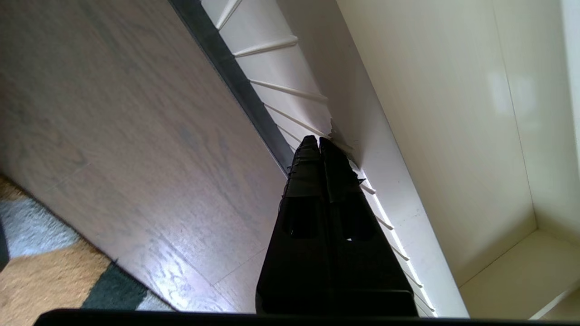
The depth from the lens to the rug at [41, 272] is 0.471 m.
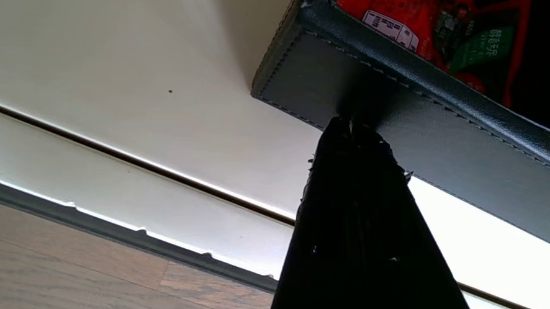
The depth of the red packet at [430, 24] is 0.149 m.
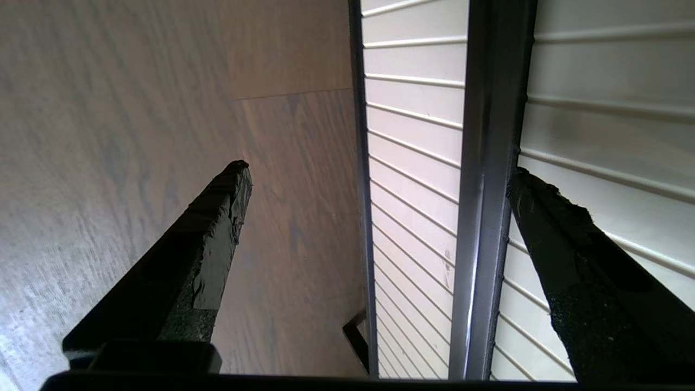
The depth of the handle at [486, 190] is 0.153 m.
